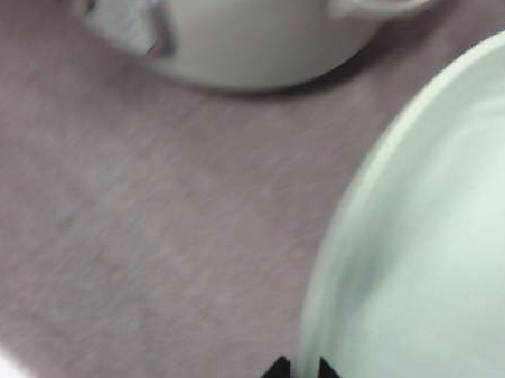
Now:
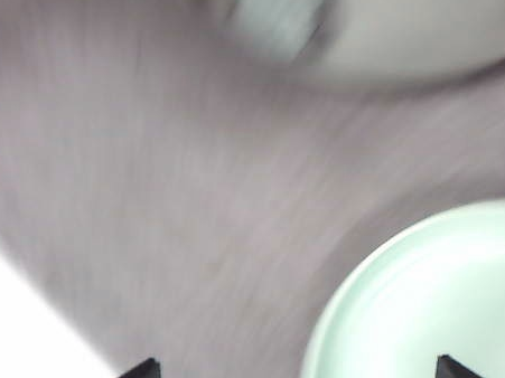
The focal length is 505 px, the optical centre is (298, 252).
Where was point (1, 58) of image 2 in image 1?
out of view
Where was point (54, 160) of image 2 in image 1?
out of view
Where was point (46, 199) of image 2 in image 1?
out of view
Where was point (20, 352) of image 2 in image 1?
out of view
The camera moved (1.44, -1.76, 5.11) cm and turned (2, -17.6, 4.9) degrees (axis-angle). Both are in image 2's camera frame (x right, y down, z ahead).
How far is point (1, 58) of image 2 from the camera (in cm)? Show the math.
Same point in image 1: out of view, so can't triangulate
Depth by eye: about 38.3 cm
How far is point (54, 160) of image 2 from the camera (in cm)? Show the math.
Same point in image 1: out of view, so can't triangulate
Depth by eye: about 35.6 cm
